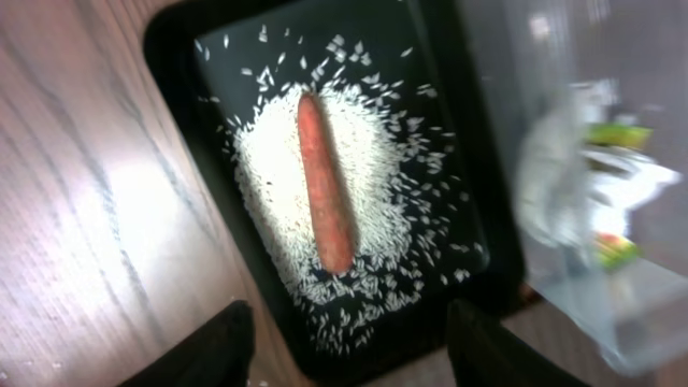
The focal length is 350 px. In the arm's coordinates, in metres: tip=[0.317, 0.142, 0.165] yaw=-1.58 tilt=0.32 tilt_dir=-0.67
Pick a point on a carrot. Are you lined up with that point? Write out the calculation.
Carrot: pixel (328, 216)
Spot straight below the gripper: (300, 192)
Error right in the image: about 0.017 m
Error up in the image: about -0.013 m
Image right, in the arm's axes = (cos(yaw), sin(yaw)) = (cos(-1.58), sin(-1.58)) = (-0.009, -1.000)
Image up, in the arm's axes = (-sin(yaw), cos(yaw)) = (1.000, -0.009)
Move = error right * image right + error up * image up = 0.017 * (-0.009, -1.000) + (-0.013) * (1.000, -0.009) = (-0.013, -0.017) m
Goal = tip + move = (0.317, 0.142) + (-0.013, -0.017) = (0.304, 0.125) m
Distance to move = sqrt((-0.013)^2 + (-0.017)^2) = 0.021 m
Lined up (within 0.02 m)? 0.021 >= 0.02, so no
